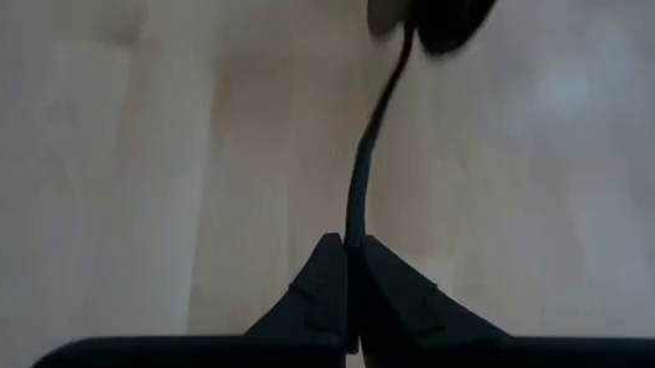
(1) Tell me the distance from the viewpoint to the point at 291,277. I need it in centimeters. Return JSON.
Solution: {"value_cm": 18.5}
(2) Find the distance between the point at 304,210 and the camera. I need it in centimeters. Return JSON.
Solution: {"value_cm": 19.7}
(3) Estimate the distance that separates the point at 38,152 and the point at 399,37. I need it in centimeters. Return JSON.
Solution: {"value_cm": 20.4}
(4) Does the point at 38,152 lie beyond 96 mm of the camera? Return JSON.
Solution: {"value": true}
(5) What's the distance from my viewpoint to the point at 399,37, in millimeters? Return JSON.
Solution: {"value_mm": 250}
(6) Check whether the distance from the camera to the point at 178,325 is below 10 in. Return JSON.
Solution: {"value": true}
